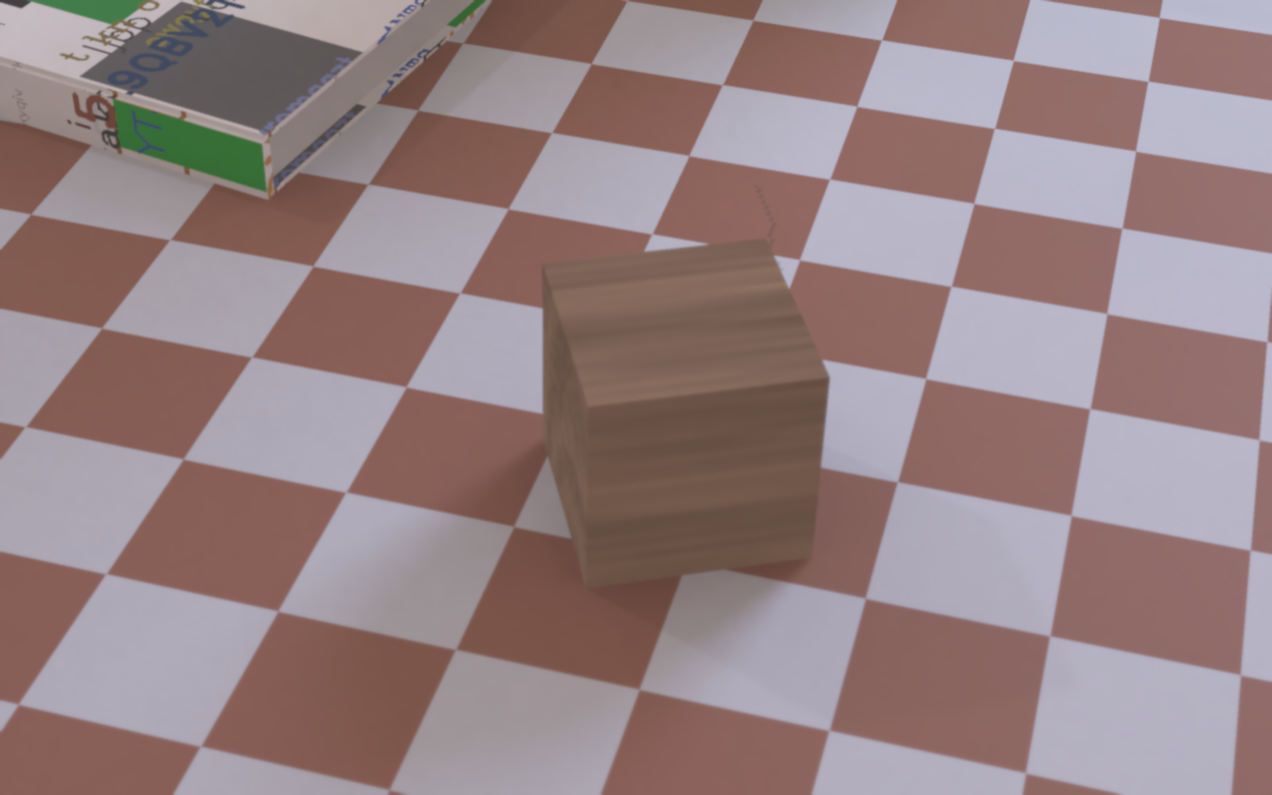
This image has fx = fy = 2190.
**Find the distance between the spot at pixel (839, 418) and the block at (681, 410).**
2.0 in

**I need the depth offset of the spot at pixel (307, 71) relative to the spot at pixel (839, 418), please.**
2.0 in

**ok so the spot at pixel (291, 19) and the spot at pixel (259, 612), which one is further away from the camera in this shot**
the spot at pixel (291, 19)

**What is the depth value of the block at (681, 410)?**
10.8 in

**How far away does the spot at pixel (536, 369) sit from the point where this was shot?**
12.9 in

**Tell me the distance from the viewpoint to the spot at pixel (712, 407).**
10.9 in

**How much distance separates the camera from the spot at pixel (1257, 236)?**
14.1 in

